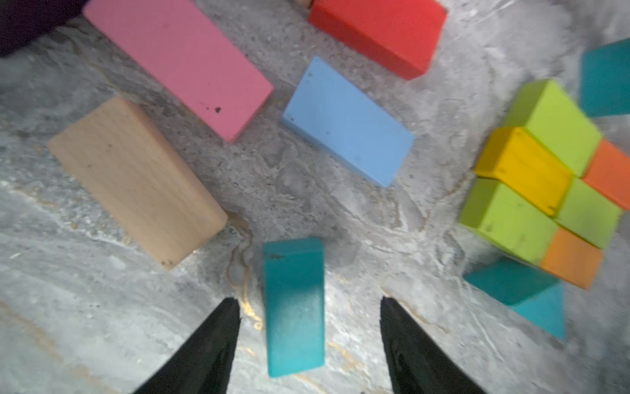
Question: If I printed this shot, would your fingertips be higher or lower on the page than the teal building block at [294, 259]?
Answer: Lower.

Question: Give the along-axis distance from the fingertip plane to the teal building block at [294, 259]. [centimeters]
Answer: Around 1.4 centimeters.

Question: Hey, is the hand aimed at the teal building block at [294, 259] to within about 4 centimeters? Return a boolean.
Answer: True

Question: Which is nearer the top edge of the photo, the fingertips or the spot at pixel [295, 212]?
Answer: The spot at pixel [295, 212].

